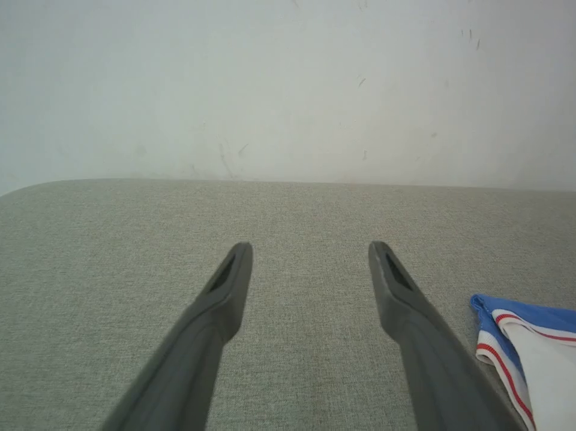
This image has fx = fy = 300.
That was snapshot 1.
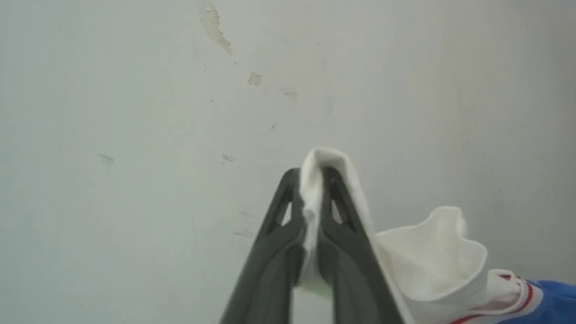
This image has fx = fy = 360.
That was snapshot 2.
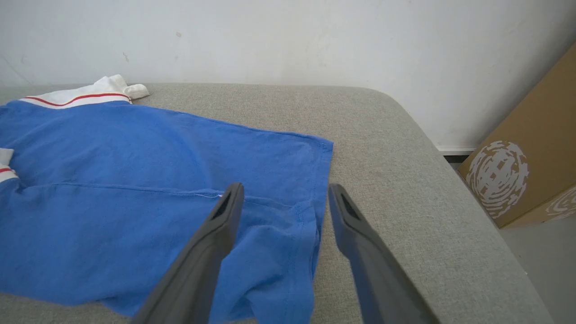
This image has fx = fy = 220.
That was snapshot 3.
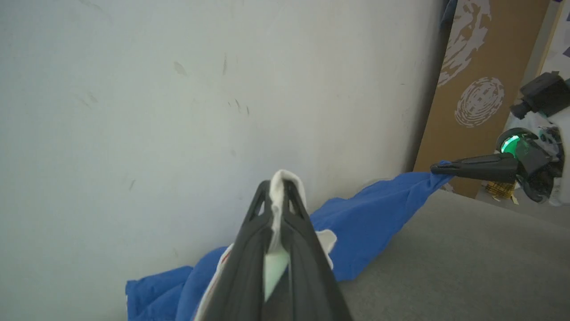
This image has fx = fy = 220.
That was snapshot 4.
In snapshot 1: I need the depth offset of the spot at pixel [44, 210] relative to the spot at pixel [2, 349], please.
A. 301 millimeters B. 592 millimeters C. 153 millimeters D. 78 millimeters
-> C
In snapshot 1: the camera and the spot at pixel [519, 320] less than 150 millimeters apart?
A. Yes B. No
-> B
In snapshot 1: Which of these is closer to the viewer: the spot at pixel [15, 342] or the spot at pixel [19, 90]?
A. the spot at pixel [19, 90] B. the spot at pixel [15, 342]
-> B
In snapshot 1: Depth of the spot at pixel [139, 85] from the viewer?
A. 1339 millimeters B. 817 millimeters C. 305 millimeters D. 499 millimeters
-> D
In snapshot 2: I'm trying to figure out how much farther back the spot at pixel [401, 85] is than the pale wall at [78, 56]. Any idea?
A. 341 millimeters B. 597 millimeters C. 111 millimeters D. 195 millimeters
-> C
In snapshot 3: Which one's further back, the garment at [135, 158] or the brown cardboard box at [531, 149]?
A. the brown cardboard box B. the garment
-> A
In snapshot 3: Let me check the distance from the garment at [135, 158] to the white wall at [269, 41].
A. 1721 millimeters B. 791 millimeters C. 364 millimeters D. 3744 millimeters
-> C
